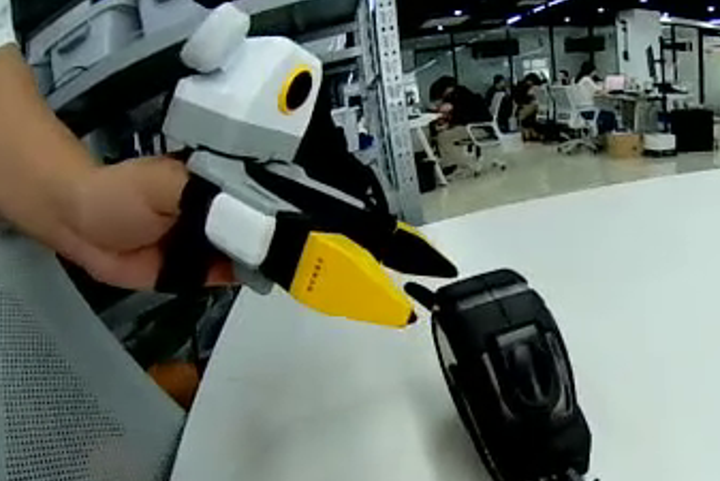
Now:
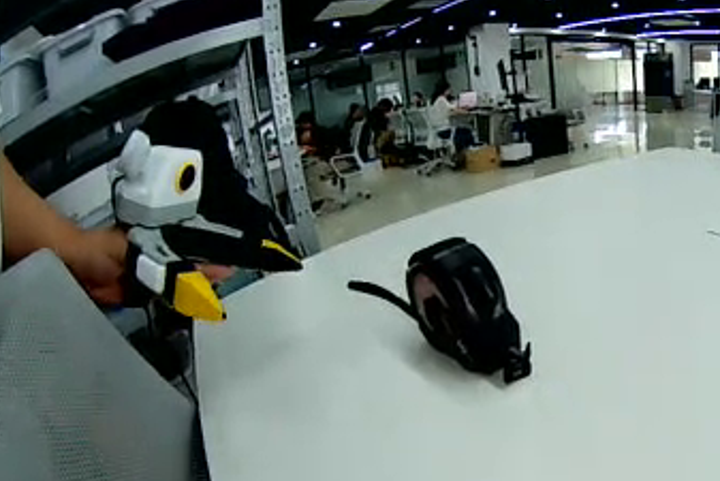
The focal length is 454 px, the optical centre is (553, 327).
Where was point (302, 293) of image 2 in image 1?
hidden
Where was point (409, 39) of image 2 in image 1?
[557, 17]
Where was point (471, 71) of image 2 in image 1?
[619, 55]
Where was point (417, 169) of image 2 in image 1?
[557, 147]
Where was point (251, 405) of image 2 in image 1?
[229, 441]
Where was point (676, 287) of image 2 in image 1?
out of view
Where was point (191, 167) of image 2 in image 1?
moved
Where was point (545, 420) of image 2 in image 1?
out of view
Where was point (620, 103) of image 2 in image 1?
out of view
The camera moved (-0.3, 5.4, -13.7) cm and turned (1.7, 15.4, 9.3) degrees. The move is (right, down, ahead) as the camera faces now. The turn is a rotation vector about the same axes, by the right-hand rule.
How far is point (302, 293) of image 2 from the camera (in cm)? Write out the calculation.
Same point in image 1: hidden, so can't triangulate
Depth by eye ≈ 48.7 cm
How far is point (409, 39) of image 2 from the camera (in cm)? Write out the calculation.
Same point in image 1: (557, 17)
Lens distortion: too large to triangulate
Depth by eye ≈ 512.5 cm
